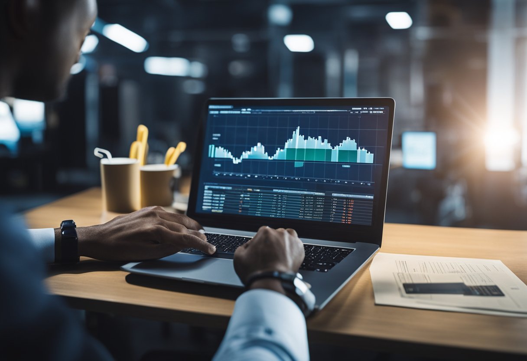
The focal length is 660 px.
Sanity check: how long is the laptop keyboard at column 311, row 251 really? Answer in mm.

around 231 mm

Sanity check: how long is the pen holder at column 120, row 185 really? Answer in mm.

around 99 mm

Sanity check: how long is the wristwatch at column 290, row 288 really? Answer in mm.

around 72 mm

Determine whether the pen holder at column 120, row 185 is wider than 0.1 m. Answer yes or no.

no

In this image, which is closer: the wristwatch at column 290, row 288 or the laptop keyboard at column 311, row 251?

the wristwatch

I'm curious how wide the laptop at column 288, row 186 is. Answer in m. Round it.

around 0.32 m

